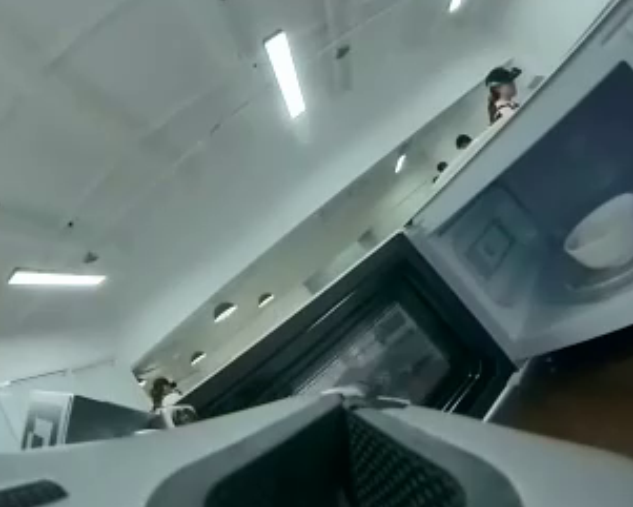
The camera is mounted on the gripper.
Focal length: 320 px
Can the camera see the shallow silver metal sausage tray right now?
nope

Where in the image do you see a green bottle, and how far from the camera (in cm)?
not in frame

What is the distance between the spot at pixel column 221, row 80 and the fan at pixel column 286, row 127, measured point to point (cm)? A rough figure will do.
not found

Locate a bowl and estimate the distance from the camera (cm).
column 606, row 230, 25 cm

